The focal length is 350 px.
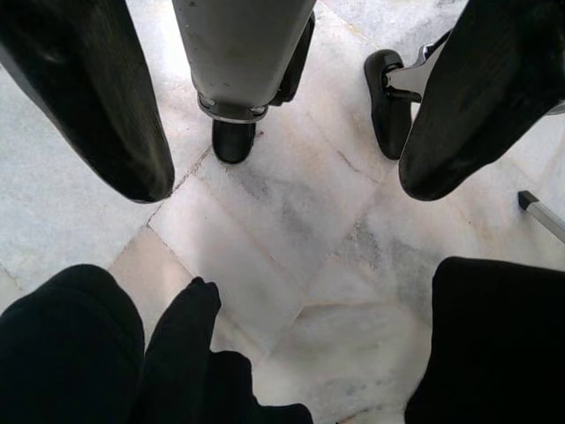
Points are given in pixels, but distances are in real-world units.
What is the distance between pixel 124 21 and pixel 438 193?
0.08m

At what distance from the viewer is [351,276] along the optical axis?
2.080 feet

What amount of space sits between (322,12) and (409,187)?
60.9cm

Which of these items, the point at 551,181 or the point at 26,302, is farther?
the point at 551,181

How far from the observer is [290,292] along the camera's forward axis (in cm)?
61.8

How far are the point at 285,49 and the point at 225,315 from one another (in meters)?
0.51

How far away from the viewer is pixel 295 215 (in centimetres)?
61.1

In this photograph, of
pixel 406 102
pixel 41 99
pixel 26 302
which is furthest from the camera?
pixel 406 102

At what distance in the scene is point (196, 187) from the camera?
1.921ft

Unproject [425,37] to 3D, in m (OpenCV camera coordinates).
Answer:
(0.253, -0.331, 0.632)

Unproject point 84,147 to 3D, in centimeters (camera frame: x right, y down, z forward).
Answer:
(-3.9, -1.4, 6.6)

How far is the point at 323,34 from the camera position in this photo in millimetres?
599

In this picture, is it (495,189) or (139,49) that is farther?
(495,189)

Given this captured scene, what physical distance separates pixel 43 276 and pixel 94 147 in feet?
2.03

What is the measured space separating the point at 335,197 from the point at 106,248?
39.8 centimetres

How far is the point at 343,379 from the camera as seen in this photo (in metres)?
0.64

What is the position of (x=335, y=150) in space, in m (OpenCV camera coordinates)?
(0.085, -0.120, 0.615)

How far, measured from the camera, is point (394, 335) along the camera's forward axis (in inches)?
25.75

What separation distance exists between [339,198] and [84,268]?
49.2 cm

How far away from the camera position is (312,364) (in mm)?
632

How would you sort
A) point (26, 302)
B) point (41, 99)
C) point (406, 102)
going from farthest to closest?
1. point (406, 102)
2. point (26, 302)
3. point (41, 99)

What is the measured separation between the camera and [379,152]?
627 mm

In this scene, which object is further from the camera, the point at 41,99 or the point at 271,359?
the point at 271,359
